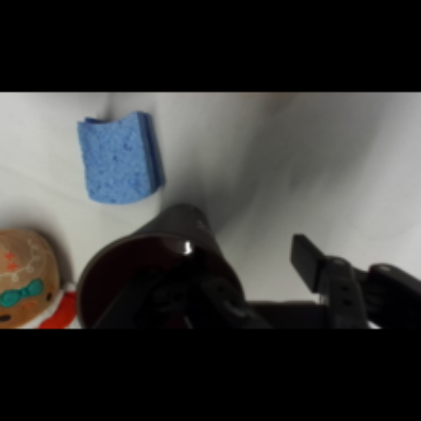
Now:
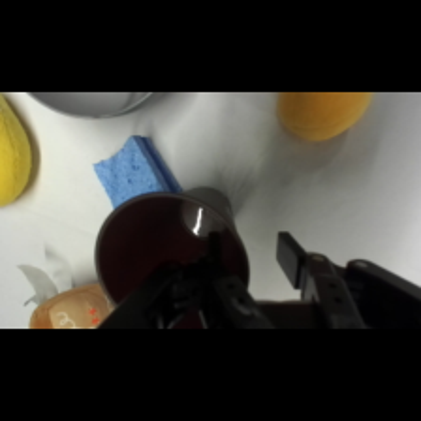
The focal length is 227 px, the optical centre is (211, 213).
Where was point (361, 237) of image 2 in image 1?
[310, 192]
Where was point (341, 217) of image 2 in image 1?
[292, 169]
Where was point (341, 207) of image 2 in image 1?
[293, 159]
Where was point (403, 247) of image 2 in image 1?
[346, 204]
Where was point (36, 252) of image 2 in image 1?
out of view
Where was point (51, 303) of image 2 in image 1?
out of view
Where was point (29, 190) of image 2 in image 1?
out of view
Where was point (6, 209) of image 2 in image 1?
out of view
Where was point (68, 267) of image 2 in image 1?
out of view
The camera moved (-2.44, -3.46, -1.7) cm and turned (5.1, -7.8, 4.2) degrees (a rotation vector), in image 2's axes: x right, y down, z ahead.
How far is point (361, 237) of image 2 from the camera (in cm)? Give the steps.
Same point in image 1: (310, 192)
Lens distortion: small
Without the rotation = (310, 192) rotated by (-5.1, 7.8, -4.2) degrees = (347, 203)
Parallax in y = 203 - 237 = -34 px
Pixels from centre = 203 - 213 = -10 px
Depth = (focal length × move down - pixels from centre × move ahead) / parallax = (227 × (-3.46) - (-10) × (-1.7)) / (-34) = (-785.42 - 17) / (-34) = -802.42 / (-34) = 23.6 cm
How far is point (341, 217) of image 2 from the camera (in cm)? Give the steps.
Same point in image 1: (292, 169)
Lens distortion: small
Without the rotation = (292, 169) rotated by (-5.1, 7.8, -4.2) degrees = (324, 180)
Parallax in y = 180 - 217 = -37 px
Pixels from centre = 180 - 213 = -33 px
Depth = (focal length × move down - pixels from centre × move ahead) / parallax = (227 × (-3.46) - (-33) × (-1.7)) / (-37) = (-785.42 - 56.1) / (-37) = -841.52 / (-37) = 22.7 cm
